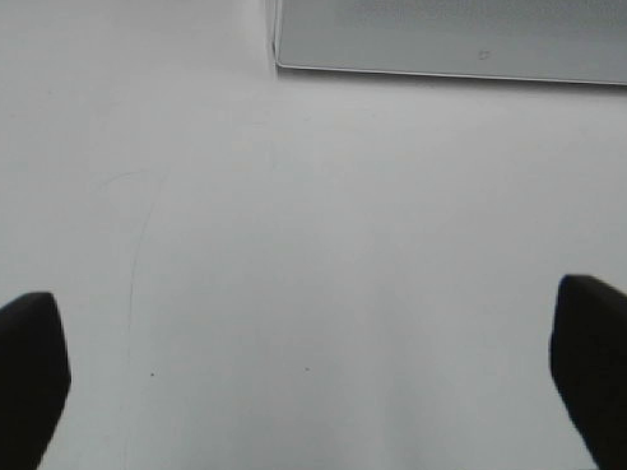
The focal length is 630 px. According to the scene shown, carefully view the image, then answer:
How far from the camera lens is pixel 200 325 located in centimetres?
39.6

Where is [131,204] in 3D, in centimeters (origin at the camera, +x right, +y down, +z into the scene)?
(-12.7, -2.2, 44.2)

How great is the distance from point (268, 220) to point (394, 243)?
91 mm

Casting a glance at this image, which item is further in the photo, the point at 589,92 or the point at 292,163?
the point at 589,92

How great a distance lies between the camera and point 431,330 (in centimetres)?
41.0

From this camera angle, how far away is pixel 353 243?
1.451 ft

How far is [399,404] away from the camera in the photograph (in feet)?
1.25

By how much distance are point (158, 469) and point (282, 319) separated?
0.11m

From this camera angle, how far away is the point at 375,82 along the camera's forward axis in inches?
21.33

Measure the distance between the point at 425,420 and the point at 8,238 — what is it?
0.29 meters

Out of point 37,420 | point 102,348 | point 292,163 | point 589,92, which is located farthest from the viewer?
point 589,92

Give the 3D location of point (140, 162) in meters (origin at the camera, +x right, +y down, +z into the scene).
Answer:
(-0.128, -0.054, 0.464)

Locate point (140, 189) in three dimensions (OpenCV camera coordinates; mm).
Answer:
(-124, -33, 450)

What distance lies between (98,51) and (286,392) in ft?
1.10

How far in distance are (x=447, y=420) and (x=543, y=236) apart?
0.16 metres

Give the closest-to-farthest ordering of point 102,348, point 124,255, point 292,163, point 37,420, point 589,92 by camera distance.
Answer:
point 37,420
point 102,348
point 124,255
point 292,163
point 589,92

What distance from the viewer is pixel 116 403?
0.36 meters

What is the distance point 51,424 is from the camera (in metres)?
0.12

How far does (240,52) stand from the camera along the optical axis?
1.791ft

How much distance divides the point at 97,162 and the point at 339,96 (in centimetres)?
20.3

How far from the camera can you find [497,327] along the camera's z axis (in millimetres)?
417

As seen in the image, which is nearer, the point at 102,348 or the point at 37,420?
the point at 37,420
